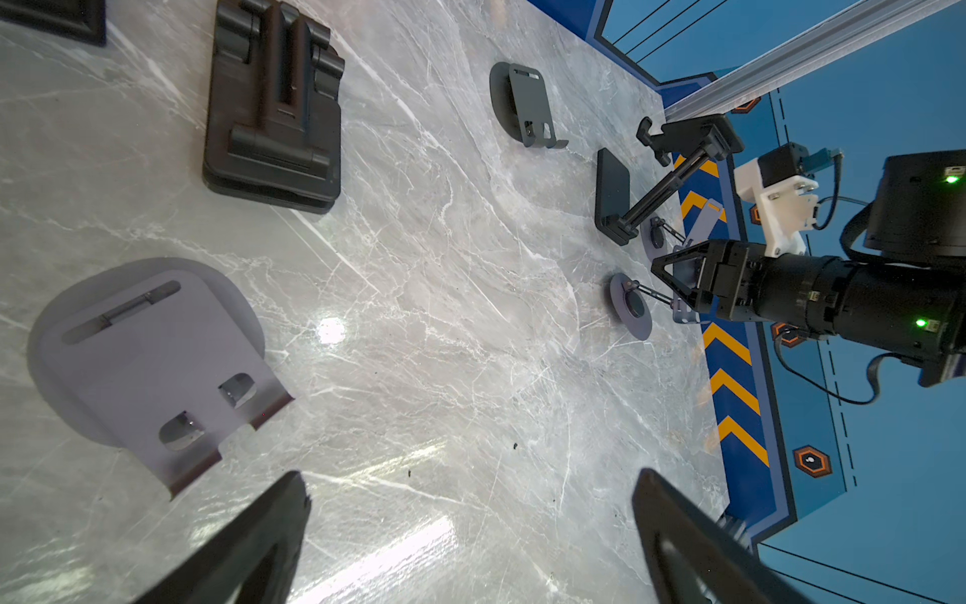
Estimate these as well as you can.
How far is the black stand at (706,139) beyond where the jaws currently end, along the gripper axis?
A) 33.3 cm
B) 67.1 cm
C) 135.4 cm
D) 16.5 cm

A

In the image from the wrist camera, what shift lines the gripper up on the black stand at (706,139)?
A) right: 25.2 cm and down: 6.5 cm
B) left: 25.2 cm and up: 6.5 cm
C) left: 25.2 cm and down: 6.5 cm
D) right: 25.2 cm and up: 6.5 cm

D

